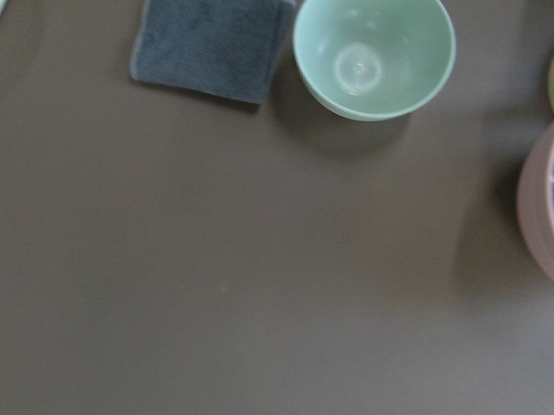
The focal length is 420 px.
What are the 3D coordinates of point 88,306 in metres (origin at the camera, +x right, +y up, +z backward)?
(-0.162, -0.085, -0.365)

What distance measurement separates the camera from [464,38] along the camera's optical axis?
1.343 feet

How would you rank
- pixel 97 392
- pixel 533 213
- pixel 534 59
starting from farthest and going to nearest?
pixel 534 59, pixel 97 392, pixel 533 213

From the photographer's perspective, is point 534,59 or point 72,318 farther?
point 534,59

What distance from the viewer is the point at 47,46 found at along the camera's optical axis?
1.286 ft

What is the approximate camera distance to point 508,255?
375mm

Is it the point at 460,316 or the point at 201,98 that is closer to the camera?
the point at 460,316

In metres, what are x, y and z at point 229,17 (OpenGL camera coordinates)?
(-0.045, 0.182, -0.402)

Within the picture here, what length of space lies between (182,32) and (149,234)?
0.640ft

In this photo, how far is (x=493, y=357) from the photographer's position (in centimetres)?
36.1

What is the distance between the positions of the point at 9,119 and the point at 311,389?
1.178 ft

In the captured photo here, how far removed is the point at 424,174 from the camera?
386 millimetres

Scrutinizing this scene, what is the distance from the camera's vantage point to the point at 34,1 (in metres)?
0.403

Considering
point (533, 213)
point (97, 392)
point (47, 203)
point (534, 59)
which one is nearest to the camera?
point (533, 213)

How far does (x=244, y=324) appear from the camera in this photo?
0.364 meters

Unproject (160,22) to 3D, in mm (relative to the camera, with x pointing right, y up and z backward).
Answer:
(-113, 179, -405)

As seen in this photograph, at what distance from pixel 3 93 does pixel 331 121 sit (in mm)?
306

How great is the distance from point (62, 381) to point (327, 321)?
0.746 ft

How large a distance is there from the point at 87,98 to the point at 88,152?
2.08 inches

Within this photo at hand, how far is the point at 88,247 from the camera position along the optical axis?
1.223ft

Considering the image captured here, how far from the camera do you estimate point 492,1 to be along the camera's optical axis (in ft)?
1.366

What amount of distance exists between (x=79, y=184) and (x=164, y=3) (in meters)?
0.193

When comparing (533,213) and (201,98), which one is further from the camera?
(201,98)
